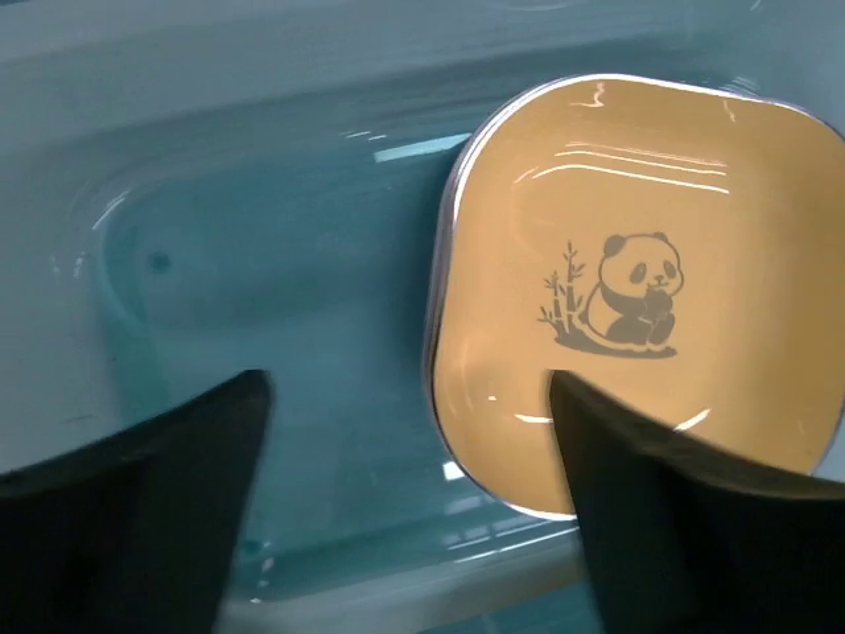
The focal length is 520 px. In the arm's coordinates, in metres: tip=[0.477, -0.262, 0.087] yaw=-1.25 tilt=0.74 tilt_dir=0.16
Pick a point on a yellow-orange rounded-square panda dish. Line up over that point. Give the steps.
Yellow-orange rounded-square panda dish: at (643, 230)
Where the gripper would land: (388, 338)
Gap right in the image: about 0.095 m
Gap up in the image: about 0.043 m
Image right, in the arm's axes = (cos(yaw), sin(yaw)) = (cos(-1.25), sin(-1.25)) = (0.315, -0.949)
Image up, in the arm's axes = (-sin(yaw), cos(yaw)) = (0.949, 0.315)
Move = gap right * image right + gap up * image up = 0.095 * (0.315, -0.949) + 0.043 * (0.949, 0.315) = (0.071, -0.077) m
Target = tip + move = (0.477, -0.262) + (0.071, -0.077) = (0.548, -0.339) m
Length of the move = sqrt(0.071^2 + (-0.077)^2) = 0.105 m
Lined up to begin with (within 0.02 m)? 0.105 >= 0.02, so no
